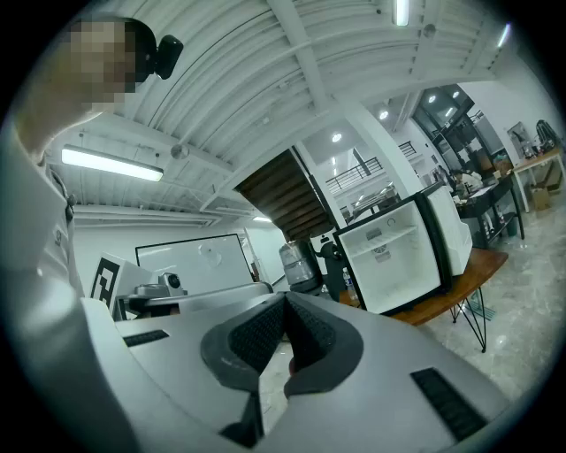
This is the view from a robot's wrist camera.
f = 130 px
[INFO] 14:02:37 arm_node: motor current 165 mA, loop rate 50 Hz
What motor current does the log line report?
165 mA
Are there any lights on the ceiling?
Yes, there are.
Is the fridge @ (403, 257) or the surface at (263, 156) the nearer one? Answer in a sentence.
The fridge @ (403, 257) sits closer.
How much is the distance from the surface at (293, 176) to the surface at (252, 118)? No need to be exact. Tell me briefly.
Just about 1.2 m.
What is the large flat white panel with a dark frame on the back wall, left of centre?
It looks like a whiteboard.
Distance of the surface at (266, 119) from the lens? No need to be exact. Answer in a sentence.
I'd say 1.4 m.
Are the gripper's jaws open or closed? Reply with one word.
Closed
